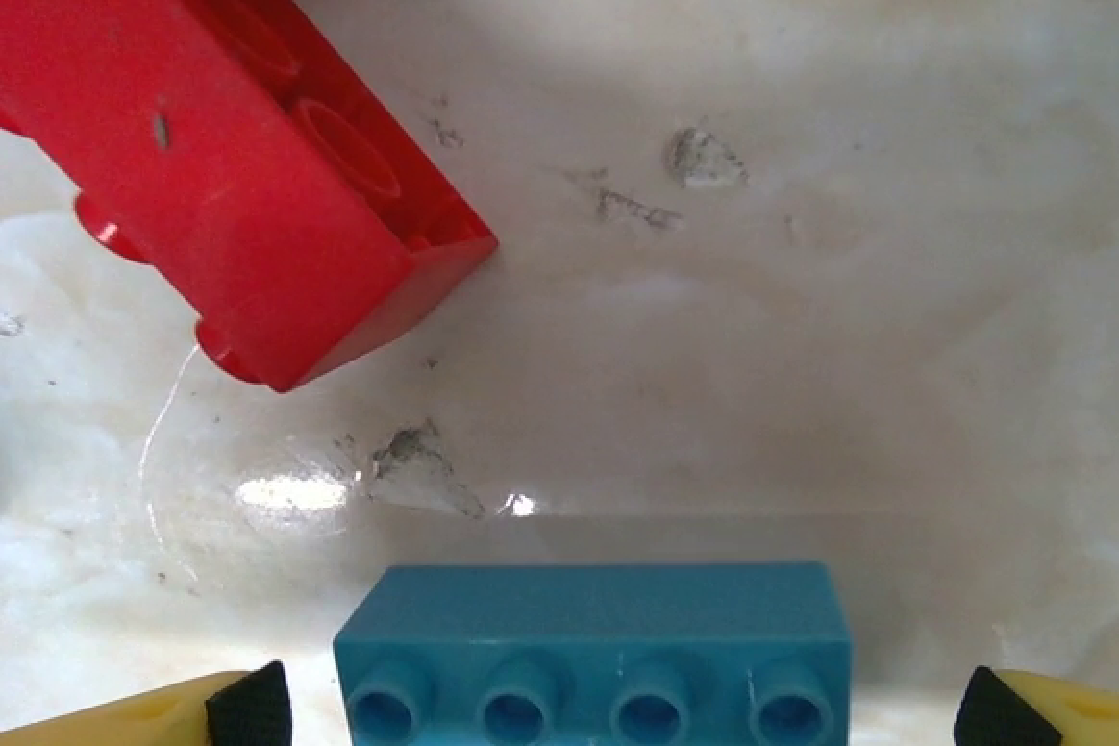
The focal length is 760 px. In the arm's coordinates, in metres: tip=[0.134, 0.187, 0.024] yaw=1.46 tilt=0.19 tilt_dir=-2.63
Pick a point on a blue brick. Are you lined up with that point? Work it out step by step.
Blue brick: at (593, 714)
Going straight down, the gripper lands at: (620, 709)
Gap right in the picture ≈ -0.004 m
Gap up in the picture ≈ -0.001 m
Picture right, in the arm's axes = (cos(yaw), sin(yaw)) = (cos(1.46), sin(1.46)) = (0.111, 0.994)
Picture up, in the arm's axes = (-sin(yaw), cos(yaw)) = (-0.994, 0.111)
Move = gap right × picture right + gap up × picture up = -0.004 × (0.111, 0.994) + (-0.001) × (-0.994, 0.111) = (0.001, -0.004) m
New position = tip + move = (0.134, 0.187) + (0.001, -0.004) = (0.135, 0.183) m
Distance to move = √(0.001² + (-0.004)²) = 0.004 m
Lined up (within 0.02 m)? 0.004 < 0.02, so yes
